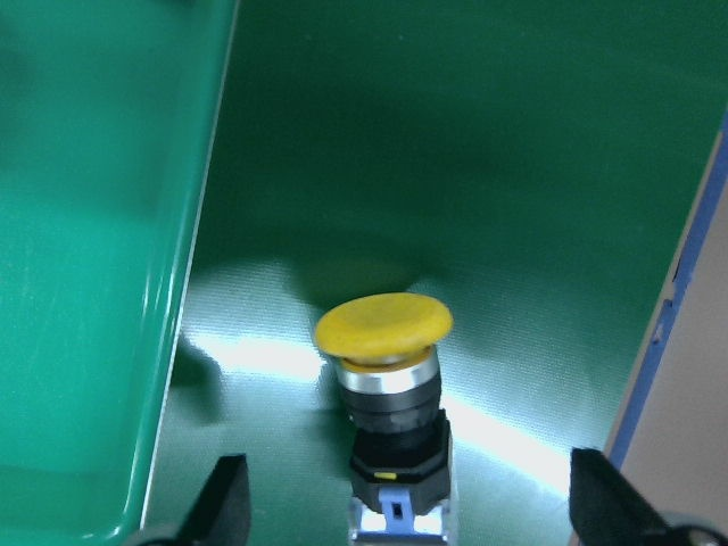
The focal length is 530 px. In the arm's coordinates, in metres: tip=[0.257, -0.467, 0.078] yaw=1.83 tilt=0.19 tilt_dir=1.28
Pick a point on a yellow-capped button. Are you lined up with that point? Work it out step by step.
Yellow-capped button: pixel (370, 329)
Spot straight below the gripper: (405, 464)
Gap right in the image ≈ -0.009 m
Gap up in the image ≈ 0.043 m
Image right, in the arm's axes = (cos(yaw), sin(yaw)) = (cos(1.83), sin(1.83)) = (-0.256, 0.967)
Image up, in the arm's axes = (-sin(yaw), cos(yaw)) = (-0.967, -0.256)
Move = gap right × image right + gap up × image up = -0.009 × (-0.256, 0.967) + 0.043 × (-0.967, -0.256) = (-0.039, -0.020) m
Goal = tip + move = (0.257, -0.467) + (-0.039, -0.020) = (0.218, -0.487) m
Length of the move = √((-0.039)² + (-0.020)²) = 0.044 m
Lined up (within 0.02 m)? 0.044 ≥ 0.02, so no
